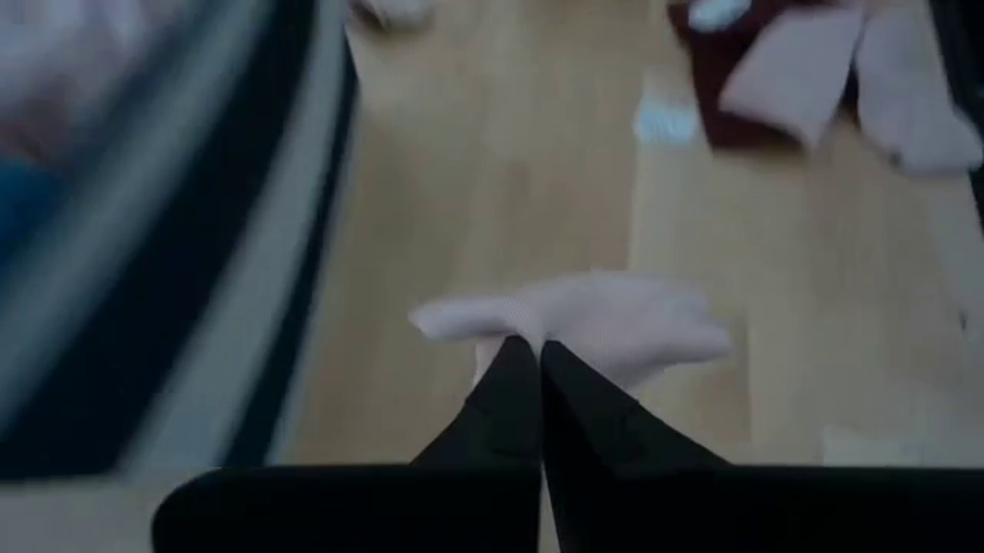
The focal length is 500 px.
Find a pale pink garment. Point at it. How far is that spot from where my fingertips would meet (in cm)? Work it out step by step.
Where the fingertips would meet: pixel (542, 368), depth ≈ 11.0 cm
Pale pink garment: pixel (787, 82), depth ≈ 37.9 cm
Ahead = object depth − fingertip depth = 37.9 − 11.0 = 26.9 cm
Right of the fingertips ≈ 21.4 cm
Down from the fingertips ≈ -17.2 cm
Total distance = √(ahead² + right² + down²) = √(26.9² + 21.4² + (-17.2)²) = 38.4 cm
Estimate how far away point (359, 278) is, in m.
0.39
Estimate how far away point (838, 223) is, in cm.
36.3
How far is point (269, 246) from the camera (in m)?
0.27
